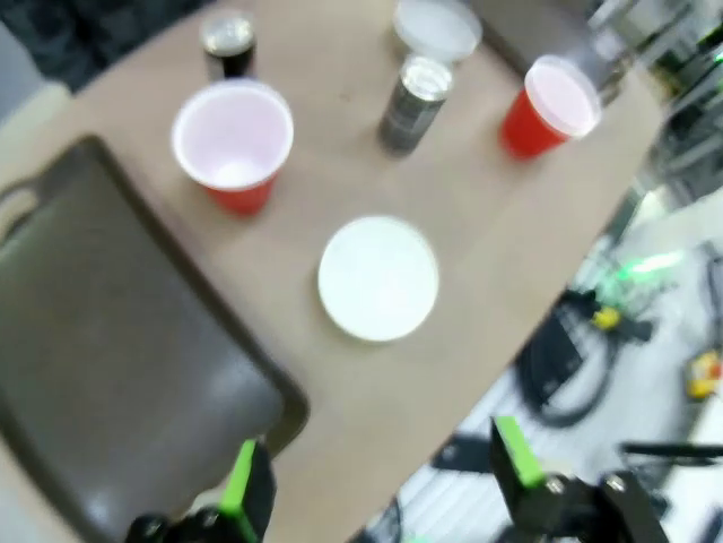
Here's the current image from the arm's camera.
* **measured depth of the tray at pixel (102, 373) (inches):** 12.7
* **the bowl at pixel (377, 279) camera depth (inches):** 14.7
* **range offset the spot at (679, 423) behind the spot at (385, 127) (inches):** 9.4
